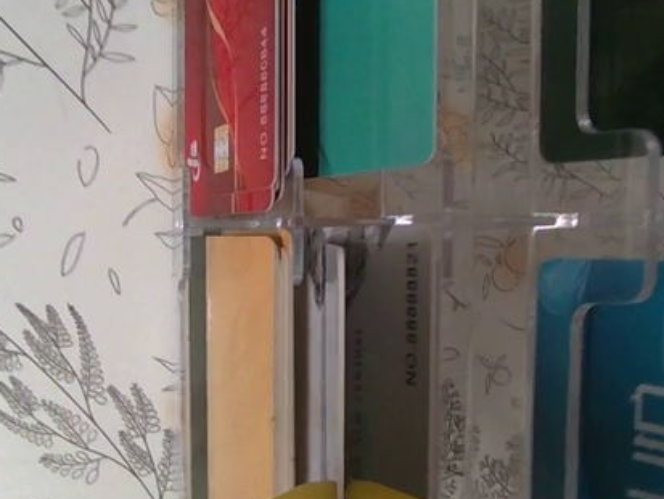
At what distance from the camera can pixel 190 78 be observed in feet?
0.55

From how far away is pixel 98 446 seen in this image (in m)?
0.17

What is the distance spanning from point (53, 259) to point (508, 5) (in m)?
0.15

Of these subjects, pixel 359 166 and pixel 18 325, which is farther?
pixel 18 325

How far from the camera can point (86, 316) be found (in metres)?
0.17

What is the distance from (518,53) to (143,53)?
109 millimetres

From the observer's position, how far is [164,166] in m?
0.18

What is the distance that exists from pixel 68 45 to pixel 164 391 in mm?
99

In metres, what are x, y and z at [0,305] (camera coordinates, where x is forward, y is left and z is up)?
(0.171, 0.091, -0.015)

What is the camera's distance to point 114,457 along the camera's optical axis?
0.18 m

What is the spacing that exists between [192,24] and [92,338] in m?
0.09

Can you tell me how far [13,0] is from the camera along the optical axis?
17.1 centimetres

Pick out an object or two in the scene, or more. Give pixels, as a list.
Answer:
- grey card (402, 358)

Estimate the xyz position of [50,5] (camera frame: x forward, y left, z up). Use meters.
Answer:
(0.172, 0.077, 0.066)

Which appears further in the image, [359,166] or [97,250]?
[97,250]

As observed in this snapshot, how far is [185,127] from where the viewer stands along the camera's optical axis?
0.567ft

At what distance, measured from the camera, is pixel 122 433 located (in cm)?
17.6

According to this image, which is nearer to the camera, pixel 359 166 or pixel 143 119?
pixel 359 166
